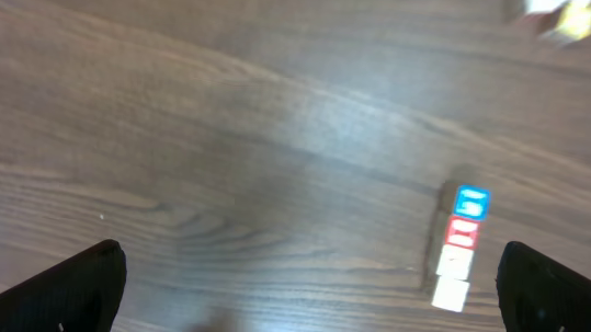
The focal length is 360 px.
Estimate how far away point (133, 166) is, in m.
0.358
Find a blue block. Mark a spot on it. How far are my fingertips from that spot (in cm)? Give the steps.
Where the fingertips would meet: at (302, 261), depth ≈ 9.5 cm
Blue block: at (472, 206), depth ≈ 34.7 cm
Forward = object depth - fingertip depth = 34.7 - 9.5 = 25.2 cm
Right of the fingertips ≈ 16.3 cm
Down from the fingertips ≈ 3.6 cm
Straight-line distance = sqrt(forward^2 + right^2 + down^2) = sqrt(25.2^2 + 16.3^2 + 3.6^2) = 30.2 cm
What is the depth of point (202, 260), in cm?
36.2
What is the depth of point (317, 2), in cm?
36.9
